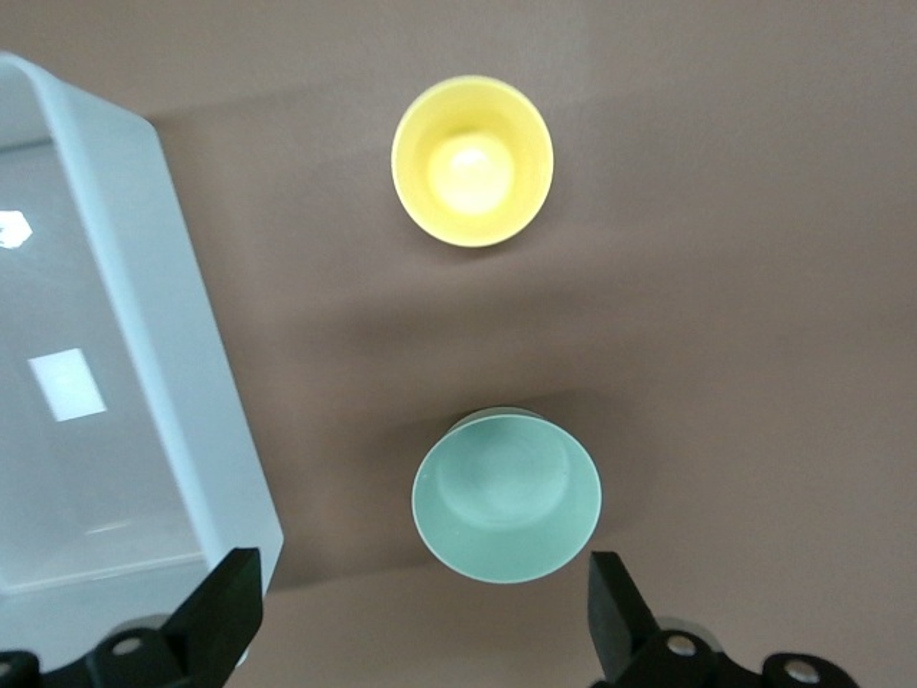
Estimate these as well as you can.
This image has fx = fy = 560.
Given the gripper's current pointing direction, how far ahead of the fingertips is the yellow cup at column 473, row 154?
7.4 inches
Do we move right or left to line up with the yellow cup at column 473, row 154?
right
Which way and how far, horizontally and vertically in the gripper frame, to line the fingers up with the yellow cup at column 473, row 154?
0.6 inches right, 6.5 inches up
